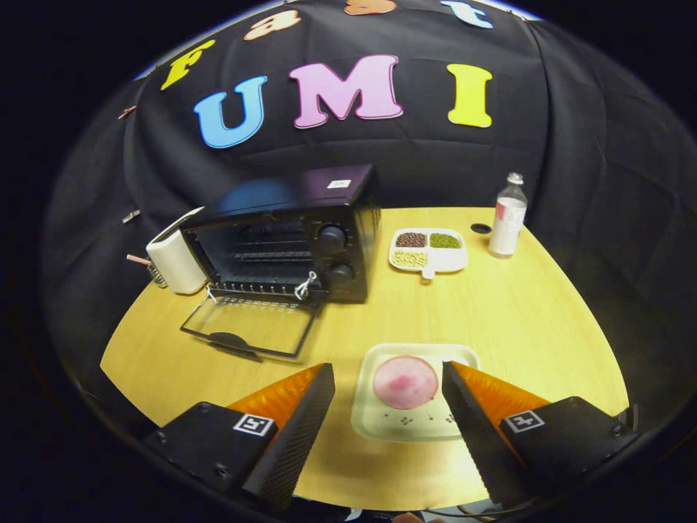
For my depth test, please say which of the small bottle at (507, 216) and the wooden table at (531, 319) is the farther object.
the small bottle
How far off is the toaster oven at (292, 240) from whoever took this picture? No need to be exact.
around 503mm
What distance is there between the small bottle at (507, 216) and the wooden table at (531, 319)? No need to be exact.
around 230mm
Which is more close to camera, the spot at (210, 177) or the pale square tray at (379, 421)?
the pale square tray at (379, 421)
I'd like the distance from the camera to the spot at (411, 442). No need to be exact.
around 180mm
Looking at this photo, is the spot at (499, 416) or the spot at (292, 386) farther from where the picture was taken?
the spot at (292, 386)
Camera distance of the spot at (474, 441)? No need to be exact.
around 62mm
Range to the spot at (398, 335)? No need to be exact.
around 321mm
